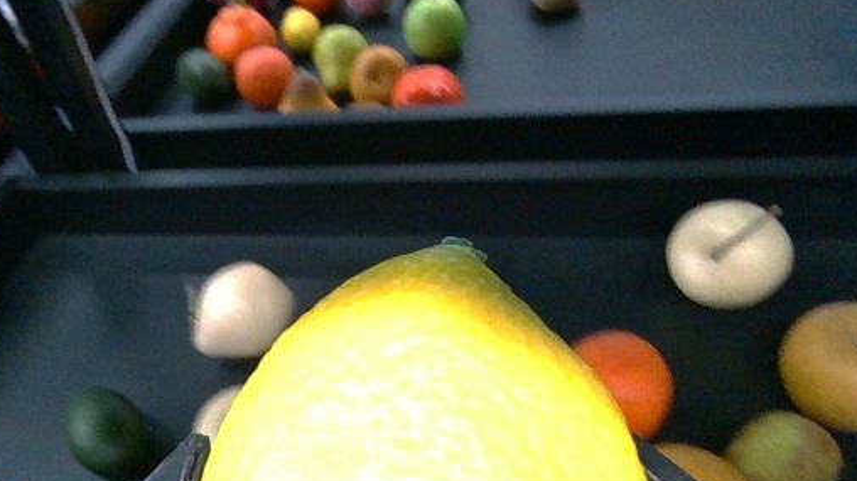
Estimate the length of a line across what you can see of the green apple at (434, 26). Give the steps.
Physical size ≈ 9.3 cm
Edges: (402, 26), (464, 26)
Size in pixels = 464 - 402 = 62 px
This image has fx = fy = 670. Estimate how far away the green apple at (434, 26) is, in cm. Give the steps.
Distance = focal length × physical size / size in pixels = 670 × 9.3 / 62 = 100.5 cm
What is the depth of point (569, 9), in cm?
109.8
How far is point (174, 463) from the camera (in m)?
0.086
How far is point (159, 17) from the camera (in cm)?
104.2
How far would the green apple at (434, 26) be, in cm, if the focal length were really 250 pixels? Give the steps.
Distance = focal length × physical size / size in pixels = 250 × 9.3 / 62 = 37.5 cm
